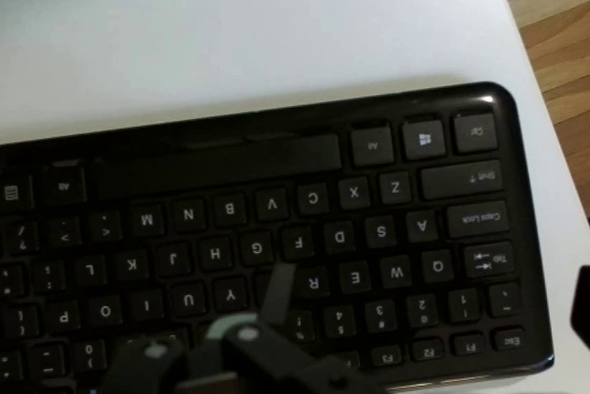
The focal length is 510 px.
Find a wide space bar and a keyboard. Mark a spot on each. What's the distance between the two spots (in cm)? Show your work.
Wide space bar: at (305, 155), depth ≈ 23.4 cm
Keyboard: at (77, 243), depth ≈ 23.3 cm
Difference in the image plane ≈ 11.0 cm
Depth difference = 23.4 − 23.3 = 0.1 cm
Distance = √(difference in the image plane² + depth difference²) = √(11.0² + 0.1²) = 11.0 cm
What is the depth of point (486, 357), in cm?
23.6
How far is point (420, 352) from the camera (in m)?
0.23
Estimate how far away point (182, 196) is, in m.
0.24
